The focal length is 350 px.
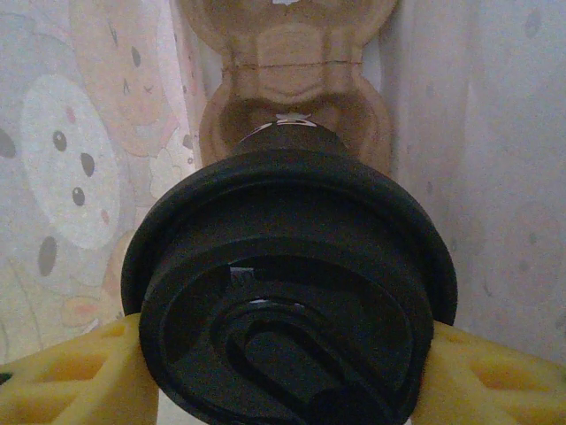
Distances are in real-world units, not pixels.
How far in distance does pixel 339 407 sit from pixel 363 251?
45 mm

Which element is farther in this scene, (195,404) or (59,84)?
(59,84)

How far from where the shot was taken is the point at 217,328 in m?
0.08

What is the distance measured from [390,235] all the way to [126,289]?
6.8cm

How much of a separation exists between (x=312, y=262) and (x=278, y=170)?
21 mm

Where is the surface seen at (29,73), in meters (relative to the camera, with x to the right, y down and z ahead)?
(-0.137, -0.075, 0.187)

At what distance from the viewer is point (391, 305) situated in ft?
0.24

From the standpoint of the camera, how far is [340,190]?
0.08m

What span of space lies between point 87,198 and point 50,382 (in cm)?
17.6

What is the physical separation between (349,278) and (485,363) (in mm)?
32

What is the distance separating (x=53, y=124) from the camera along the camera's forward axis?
0.652ft

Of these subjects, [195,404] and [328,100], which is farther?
[328,100]

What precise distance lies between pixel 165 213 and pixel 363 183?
0.149 ft

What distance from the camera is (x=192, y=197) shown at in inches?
3.08

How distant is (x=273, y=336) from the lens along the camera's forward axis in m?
0.08

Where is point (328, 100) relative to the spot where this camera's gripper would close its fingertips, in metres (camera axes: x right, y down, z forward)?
(0.023, -0.091, 0.084)

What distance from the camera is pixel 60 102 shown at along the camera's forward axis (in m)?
0.19

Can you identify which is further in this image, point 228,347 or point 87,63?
point 87,63

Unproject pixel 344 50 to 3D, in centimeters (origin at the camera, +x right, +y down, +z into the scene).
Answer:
(3.0, -7.8, 16.7)

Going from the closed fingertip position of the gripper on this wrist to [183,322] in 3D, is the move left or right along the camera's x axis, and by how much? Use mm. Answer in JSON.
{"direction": "left", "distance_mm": 23}

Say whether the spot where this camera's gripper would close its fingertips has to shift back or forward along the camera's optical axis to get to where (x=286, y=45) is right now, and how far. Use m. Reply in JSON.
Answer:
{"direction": "forward", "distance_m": 0.072}

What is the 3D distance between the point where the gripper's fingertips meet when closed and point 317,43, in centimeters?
13.4

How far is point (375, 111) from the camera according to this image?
7.01 inches

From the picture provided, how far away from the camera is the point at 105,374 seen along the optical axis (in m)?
0.07

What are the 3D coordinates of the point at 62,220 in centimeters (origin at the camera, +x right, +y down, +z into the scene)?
(-14.0, 0.5, 22.1)
